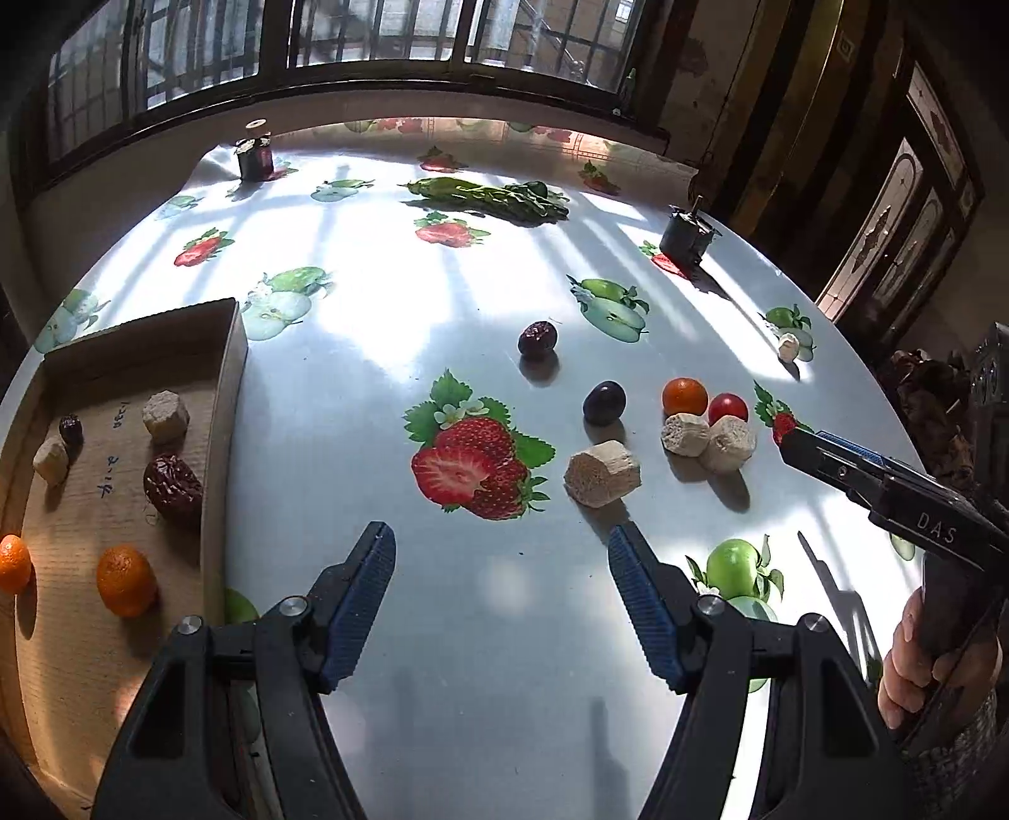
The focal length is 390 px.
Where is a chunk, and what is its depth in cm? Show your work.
Pixel: (603, 472)
Edge pixels: (588, 448), (615, 501)
Apparent span = sqrt((615 - 588)^2 + (501 - 448)^2) = 59 px
Real span ≈ 2.8 cm
Distance = focal length * real span / apparent span = 390 * 2.8 / 59 = 18.5 cm
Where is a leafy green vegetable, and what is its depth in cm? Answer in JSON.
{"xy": [489, 196], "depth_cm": 38.2}
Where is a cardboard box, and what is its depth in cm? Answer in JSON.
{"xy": [222, 404], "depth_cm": 15.4}
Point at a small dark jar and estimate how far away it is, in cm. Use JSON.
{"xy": [254, 158], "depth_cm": 38.3}
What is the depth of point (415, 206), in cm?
37.6
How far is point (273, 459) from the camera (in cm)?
17.1
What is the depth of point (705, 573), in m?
0.176
